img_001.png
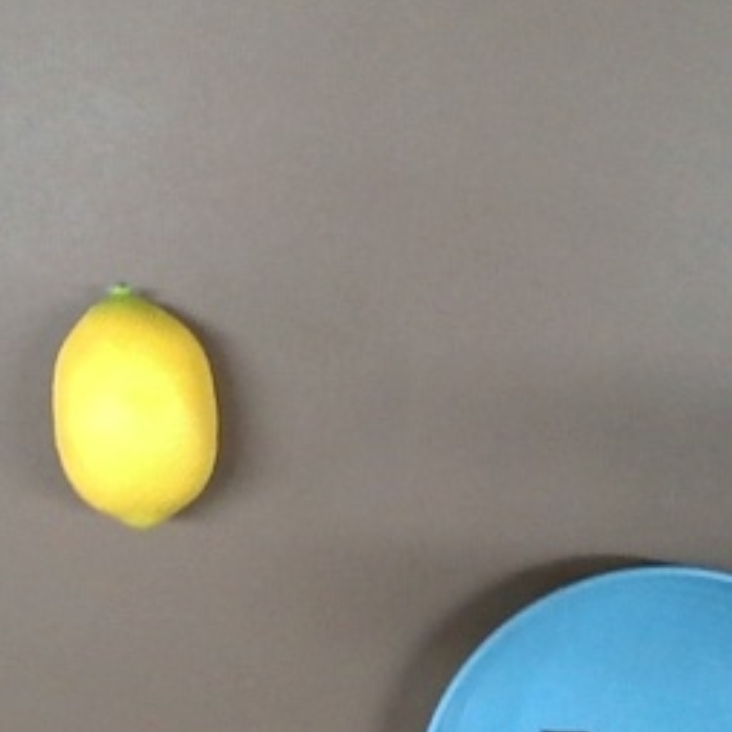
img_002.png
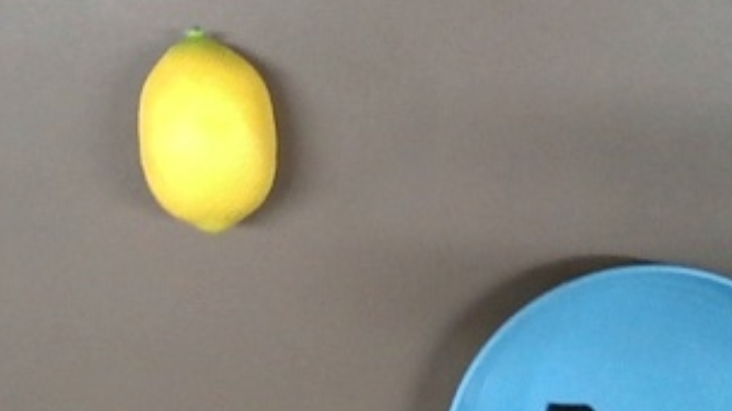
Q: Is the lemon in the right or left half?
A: left
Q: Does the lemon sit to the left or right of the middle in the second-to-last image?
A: left
